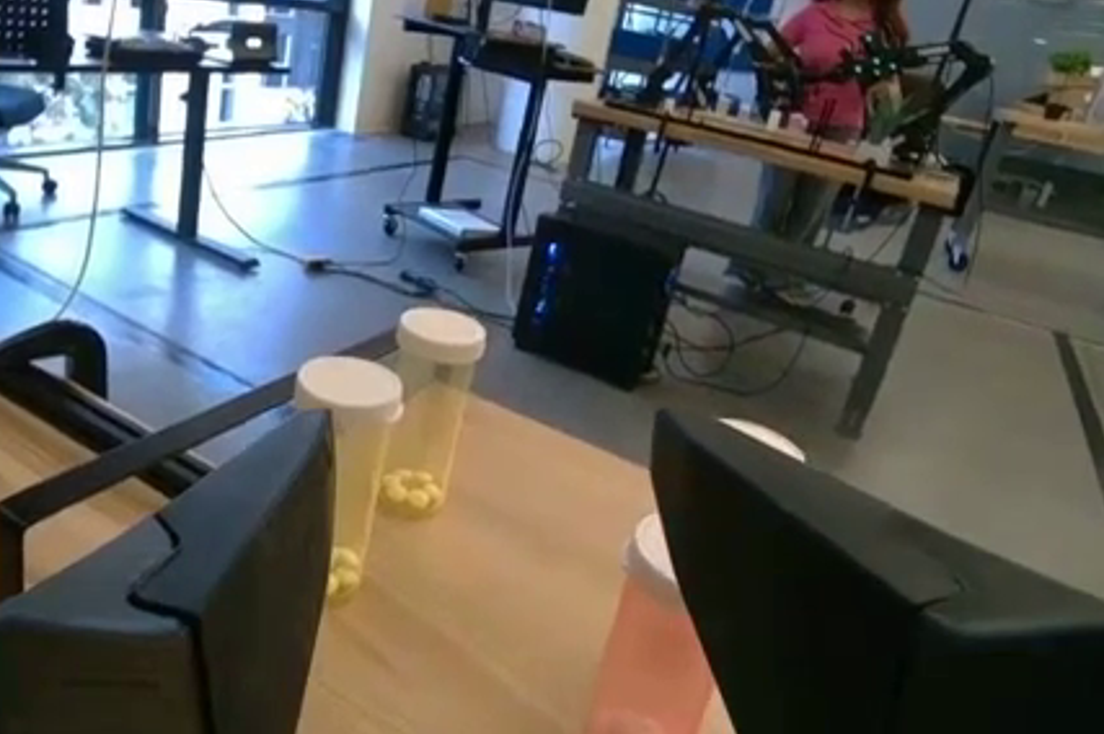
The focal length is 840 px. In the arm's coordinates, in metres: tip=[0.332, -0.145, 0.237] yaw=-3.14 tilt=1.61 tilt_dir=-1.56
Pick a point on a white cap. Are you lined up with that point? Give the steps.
White cap: pixel (443, 334)
Going straight down, the gripper lands: below the picture
Gap right in the picture ≈ -0.002 m
Gap up in the picture ≈ 0.137 m
Picture right, in the arm's axes = (cos(yaw), sin(yaw)) = (cos(-3.14), sin(-3.14)) = (-1.000, -0.002)
Picture up, in the arm's axes = (-sin(yaw), cos(yaw)) = (0.002, -1.000)
Move = gap right · picture right + gap up · picture up = -0.002 · (-1.000, -0.002) + 0.137 · (0.002, -1.000) = (0.002, -0.137) m
Goal = tip + move = (0.332, -0.145) + (0.002, -0.137) = (0.334, -0.282) m
Length of the move = √(0.002² + (-0.137)²) = 0.137 m
Lined up (within 0.02 m)? 0.137 ≥ 0.02, so no
